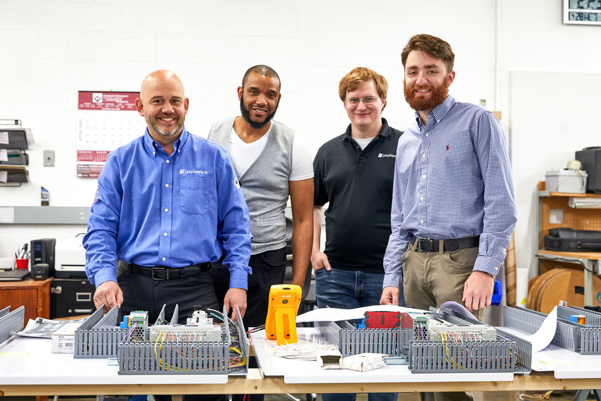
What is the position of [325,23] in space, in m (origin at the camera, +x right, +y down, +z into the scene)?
(0.21, -1.48, 4.24)

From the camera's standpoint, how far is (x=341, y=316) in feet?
4.86

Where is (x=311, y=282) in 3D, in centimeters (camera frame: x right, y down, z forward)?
(8, 60, 375)

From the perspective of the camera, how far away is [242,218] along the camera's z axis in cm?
191

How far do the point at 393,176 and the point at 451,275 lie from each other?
0.69 m

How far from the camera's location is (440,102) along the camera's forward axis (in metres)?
1.87

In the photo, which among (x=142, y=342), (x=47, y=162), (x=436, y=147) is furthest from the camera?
(x=47, y=162)

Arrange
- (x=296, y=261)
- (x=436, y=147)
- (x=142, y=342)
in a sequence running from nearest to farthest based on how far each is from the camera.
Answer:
(x=142, y=342) → (x=436, y=147) → (x=296, y=261)

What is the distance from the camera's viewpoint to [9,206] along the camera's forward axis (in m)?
3.92

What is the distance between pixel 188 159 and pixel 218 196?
0.58 feet

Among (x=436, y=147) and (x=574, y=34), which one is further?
(x=574, y=34)

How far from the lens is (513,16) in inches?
173

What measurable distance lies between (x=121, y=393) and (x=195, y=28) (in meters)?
3.49

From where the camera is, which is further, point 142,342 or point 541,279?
point 541,279

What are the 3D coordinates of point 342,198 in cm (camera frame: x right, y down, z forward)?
(20, -1, 236)

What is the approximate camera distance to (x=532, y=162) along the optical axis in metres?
4.37

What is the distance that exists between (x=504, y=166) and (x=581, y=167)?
2996 millimetres

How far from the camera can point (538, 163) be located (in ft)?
14.4

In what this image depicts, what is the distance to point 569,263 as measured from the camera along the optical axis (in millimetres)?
4203

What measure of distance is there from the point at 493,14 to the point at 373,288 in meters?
3.21

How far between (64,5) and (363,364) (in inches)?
155

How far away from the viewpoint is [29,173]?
13.0 ft

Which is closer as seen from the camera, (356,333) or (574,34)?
(356,333)
